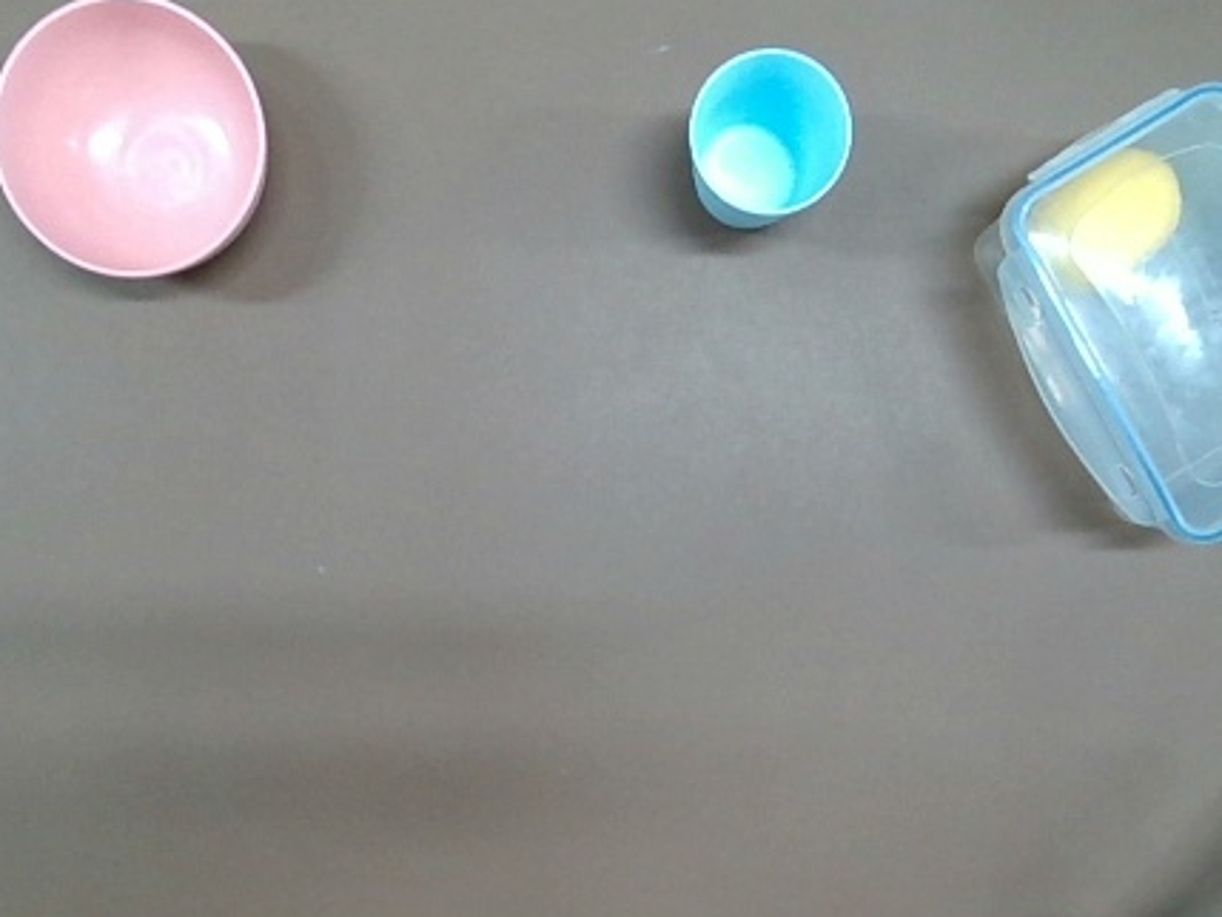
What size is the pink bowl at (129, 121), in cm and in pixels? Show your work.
Actual size: about 13.5 cm
Opposite edges: (33, 232), (224, 41)
Apparent size = sqrt((224 - 33)^2 + (232 - 41)^2) = 270 px
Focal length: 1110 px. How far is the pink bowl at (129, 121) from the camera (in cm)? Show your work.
Depth = focal length * actual size / apparent size = 1110 * 13.5 / 270 = 55.5 cm
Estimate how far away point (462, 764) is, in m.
0.63
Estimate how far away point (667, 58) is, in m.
0.59
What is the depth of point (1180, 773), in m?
0.63
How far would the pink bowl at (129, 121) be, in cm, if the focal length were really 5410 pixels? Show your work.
Depth = focal length * actual size / apparent size = 5410 * 13.5 / 270 = 270.5 cm
